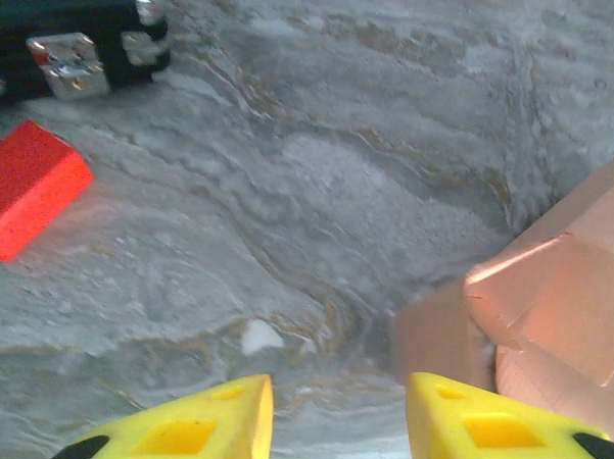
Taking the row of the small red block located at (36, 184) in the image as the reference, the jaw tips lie below it.
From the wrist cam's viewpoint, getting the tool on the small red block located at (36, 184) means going up.
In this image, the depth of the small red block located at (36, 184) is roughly 0.184 metres.
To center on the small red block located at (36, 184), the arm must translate left.
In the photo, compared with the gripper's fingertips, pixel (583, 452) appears lower.
